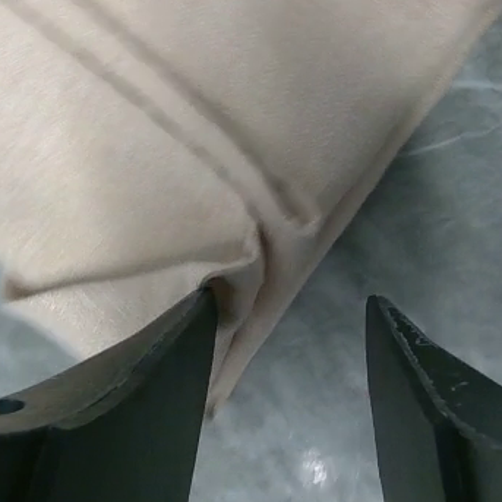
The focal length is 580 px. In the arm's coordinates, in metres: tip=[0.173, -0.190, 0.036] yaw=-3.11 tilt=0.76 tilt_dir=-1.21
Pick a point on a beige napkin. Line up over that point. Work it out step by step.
Beige napkin: pixel (154, 88)
Going straight down, the gripper lands at: (322, 285)
Offset right in the picture ≈ -0.051 m
Offset up in the picture ≈ 0.060 m
Picture right, in the arm's axes = (cos(yaw), sin(yaw)) = (cos(-3.11), sin(-3.11)) = (-1.000, -0.032)
Picture up, in the arm's axes = (-sin(yaw), cos(yaw)) = (0.032, -1.000)
Move = offset right · picture right + offset up · picture up = -0.051 · (-1.000, -0.032) + 0.060 · (0.032, -1.000) = (0.053, -0.058) m
Goal = tip + move = (0.173, -0.190) + (0.053, -0.058) = (0.226, -0.248) m
Distance to move = √(0.053² + (-0.058)²) = 0.079 m
Lined up before the move (within 0.02 m)? 0.079 ≥ 0.02, so no
